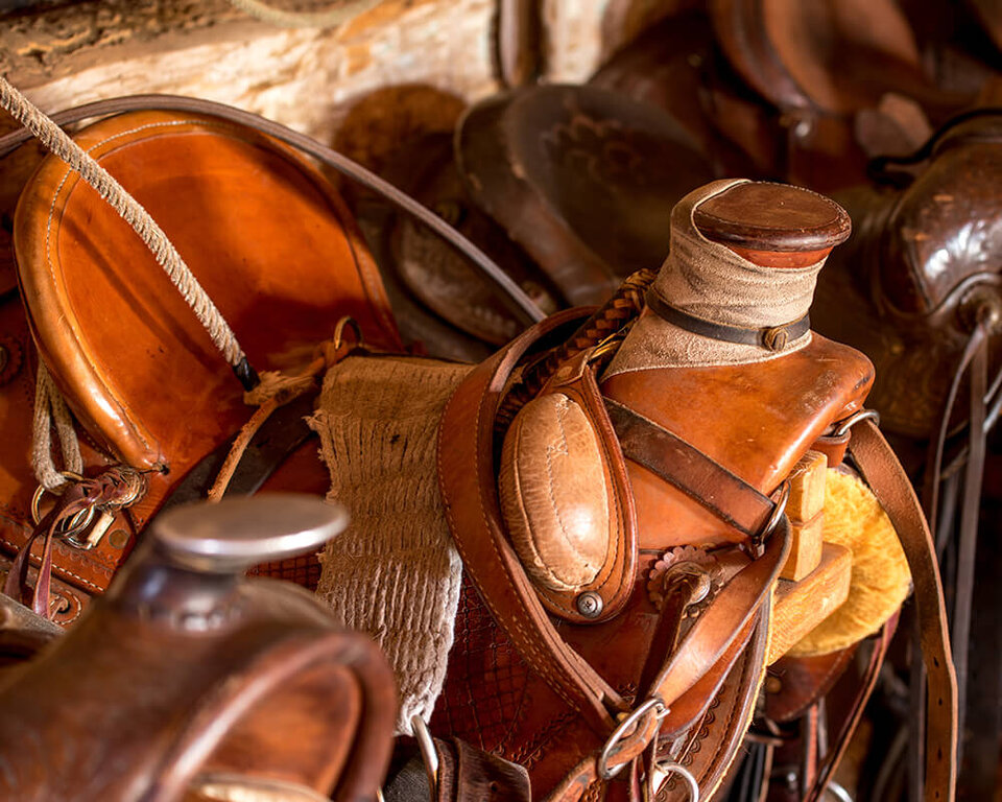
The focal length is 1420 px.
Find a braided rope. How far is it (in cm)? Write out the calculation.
Pixel: (578, 343)
Edges: (495, 424), (655, 272)
Size in pixels = √((655 − 495)² + (424 − 272)²) = 221 px
Actual size ≈ 20.7 cm
Distance from the camera = focal length × actual size / size in pixels = 1420 × 20.7 / 221 = 133.0 cm
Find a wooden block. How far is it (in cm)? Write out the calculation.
Pixel: (809, 599)
Edges: (769, 662), (849, 549)
Size in pixels = √((849 − 769)² + (662 − 549)²) = 138 px
Actual size ≈ 13.3 cm
Distance from the camera = focal length × actual size / size in pixels = 1420 × 13.3 / 138 = 136.9 cm
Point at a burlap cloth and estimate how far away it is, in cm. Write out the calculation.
Pixel: (391, 516)
Edges: (376, 359), (407, 732)
Size in pixels = √((407 − 376)² + (732 − 359)²) = 374 px
Actual size ≈ 34.6 cm
Distance from the camera = focal length × actual size / size in pixels = 1420 × 34.6 / 374 = 131.4 cm
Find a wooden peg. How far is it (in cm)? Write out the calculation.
Pixel: (806, 515)
Edges: (797, 581), (812, 451)
Size in pixels = √((812 − 797)² + (581 − 451)²) = 131 px
Actual size ≈ 12.0 cm
Distance from the camera = focal length × actual size / size in pixels = 1420 × 12.0 / 131 = 130.1 cm
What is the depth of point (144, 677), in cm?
88.4
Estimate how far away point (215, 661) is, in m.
0.883
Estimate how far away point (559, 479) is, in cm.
118.1
